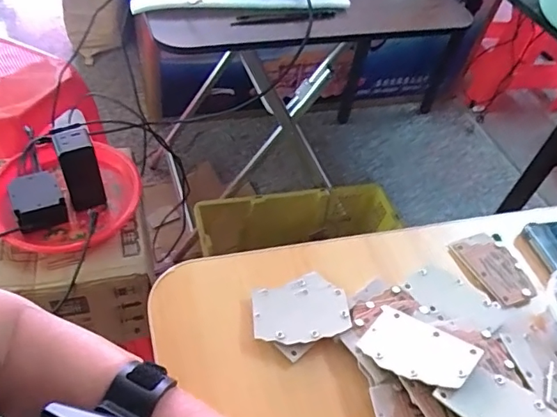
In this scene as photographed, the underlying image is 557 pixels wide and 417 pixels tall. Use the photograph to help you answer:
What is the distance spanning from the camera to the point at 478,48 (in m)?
1.80

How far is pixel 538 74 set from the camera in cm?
183.2

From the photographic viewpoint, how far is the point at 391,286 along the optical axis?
49.1 centimetres

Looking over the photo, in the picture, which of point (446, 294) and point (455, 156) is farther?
point (455, 156)

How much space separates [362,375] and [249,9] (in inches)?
26.13

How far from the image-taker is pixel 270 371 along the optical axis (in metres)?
0.42

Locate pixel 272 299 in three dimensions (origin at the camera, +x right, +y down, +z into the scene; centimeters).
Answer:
(-0.6, 8.3, 45.6)

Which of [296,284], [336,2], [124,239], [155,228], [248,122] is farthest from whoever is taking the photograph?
[248,122]

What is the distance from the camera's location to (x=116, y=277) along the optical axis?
735 mm

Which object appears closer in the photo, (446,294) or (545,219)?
(446,294)

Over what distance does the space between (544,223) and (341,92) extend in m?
1.27

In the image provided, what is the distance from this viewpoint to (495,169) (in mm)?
1754

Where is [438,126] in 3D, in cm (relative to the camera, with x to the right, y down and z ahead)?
(58.7, -30.5, 188.6)

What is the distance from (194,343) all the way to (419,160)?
1446 millimetres

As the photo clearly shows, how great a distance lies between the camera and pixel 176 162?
1.02m

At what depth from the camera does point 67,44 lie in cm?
201.4

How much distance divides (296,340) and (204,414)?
115mm

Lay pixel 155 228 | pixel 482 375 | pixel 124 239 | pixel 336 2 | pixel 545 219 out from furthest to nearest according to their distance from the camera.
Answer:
pixel 155 228 → pixel 336 2 → pixel 124 239 → pixel 545 219 → pixel 482 375

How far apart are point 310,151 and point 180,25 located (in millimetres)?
755

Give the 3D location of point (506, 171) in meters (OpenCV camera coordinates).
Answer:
(0.770, -0.126, 1.749)

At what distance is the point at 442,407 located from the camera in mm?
382

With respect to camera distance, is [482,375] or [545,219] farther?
[545,219]

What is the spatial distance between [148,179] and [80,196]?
0.74 metres
